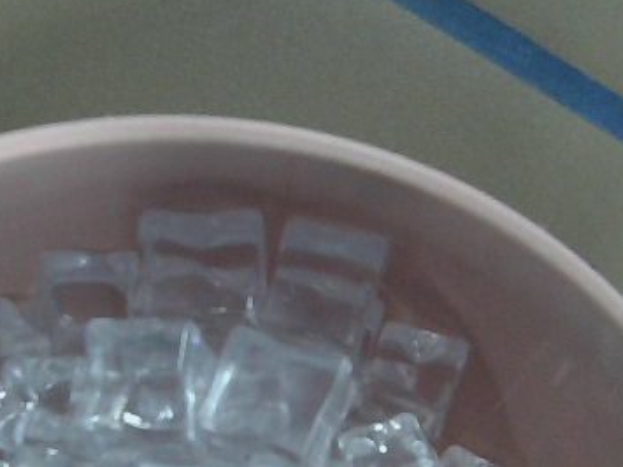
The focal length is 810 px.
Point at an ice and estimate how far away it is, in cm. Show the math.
Pixel: (281, 394)
Edges: (213, 381), (344, 416)
Size in pixels = √((344 − 213)² + (416 − 381)²) = 136 px
True size ≈ 2.8 cm
Distance from the camera = focal length × true size ÷ size in pixels = 810 × 2.8 ÷ 136 = 16.7 cm
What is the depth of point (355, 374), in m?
0.167
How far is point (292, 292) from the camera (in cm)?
15.6
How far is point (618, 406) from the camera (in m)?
0.143
